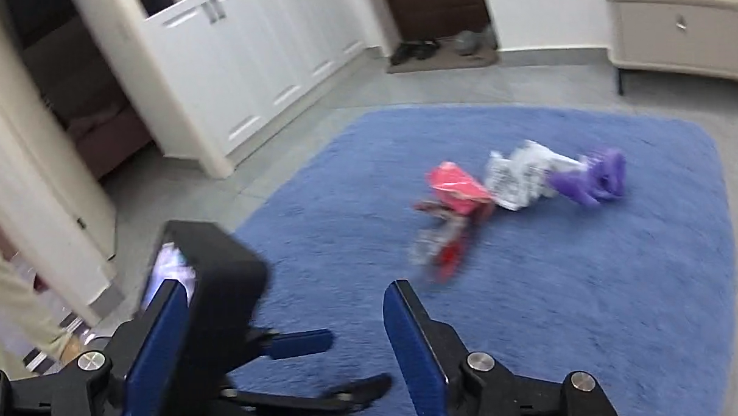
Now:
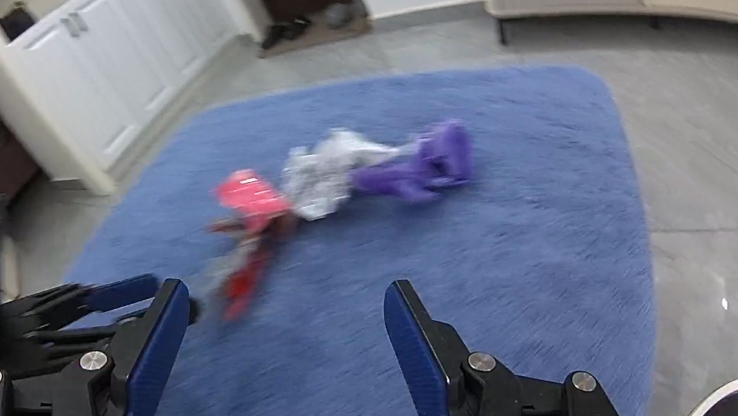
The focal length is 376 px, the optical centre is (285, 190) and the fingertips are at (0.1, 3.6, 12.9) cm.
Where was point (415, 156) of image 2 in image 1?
[590, 171]
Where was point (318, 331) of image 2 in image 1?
[514, 294]
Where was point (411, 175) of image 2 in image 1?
[586, 185]
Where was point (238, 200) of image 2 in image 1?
[450, 185]
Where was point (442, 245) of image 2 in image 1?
[602, 240]
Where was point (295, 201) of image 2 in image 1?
[495, 193]
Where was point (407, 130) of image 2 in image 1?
[576, 152]
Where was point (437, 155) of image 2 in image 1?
[605, 173]
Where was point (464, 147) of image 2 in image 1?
[621, 172]
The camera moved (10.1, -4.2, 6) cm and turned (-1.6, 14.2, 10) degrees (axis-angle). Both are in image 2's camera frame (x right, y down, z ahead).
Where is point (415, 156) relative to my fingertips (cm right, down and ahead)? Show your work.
In image 1: (590, 171)
Lens distortion: too large to triangulate
Estimated depth ~ 24.0 cm
Right of the camera ~ 8.7 cm
Down from the camera ~ -2.3 cm
Offset = (right, down, depth) - fingertips = (8.7, -2.3, 24.0) - (0.1, 3.6, 12.9) = (8.6, -5.9, 11.1) cm
If I closed now, would that point be between the fingertips? no
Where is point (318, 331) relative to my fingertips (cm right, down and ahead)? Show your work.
In image 1: (514, 294)
Lens distortion: too large to triangulate
Estimated depth ~ 22.4 cm
Right of the camera ~ 2.1 cm
Down from the camera ~ 8.8 cm
Offset = (right, down, depth) - fingertips = (2.1, 8.8, 22.4) - (0.1, 3.6, 12.9) = (2.0, 5.2, 9.5) cm
If I closed now, would that point be between the fingertips? no
